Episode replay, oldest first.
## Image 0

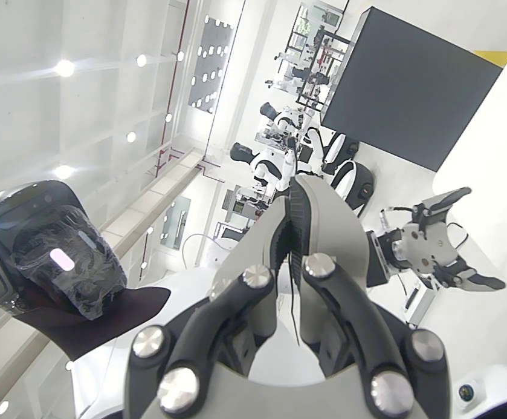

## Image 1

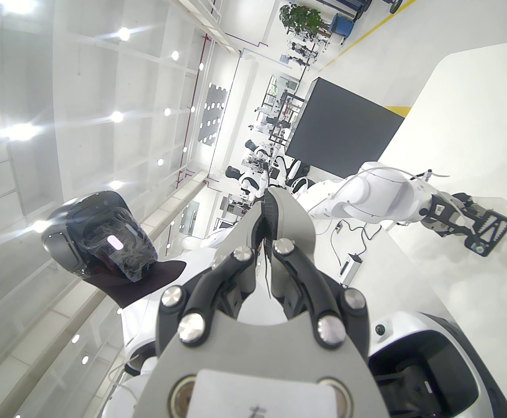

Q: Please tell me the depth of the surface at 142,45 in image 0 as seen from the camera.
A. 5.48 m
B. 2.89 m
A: A. 5.48 m
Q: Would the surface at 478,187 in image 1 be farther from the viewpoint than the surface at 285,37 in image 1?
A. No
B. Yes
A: A. No
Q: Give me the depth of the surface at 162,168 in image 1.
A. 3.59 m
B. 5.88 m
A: B. 5.88 m
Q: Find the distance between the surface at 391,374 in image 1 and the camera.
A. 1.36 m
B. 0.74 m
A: B. 0.74 m
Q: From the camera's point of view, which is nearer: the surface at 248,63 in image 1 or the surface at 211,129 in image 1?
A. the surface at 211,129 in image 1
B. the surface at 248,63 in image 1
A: B. the surface at 248,63 in image 1
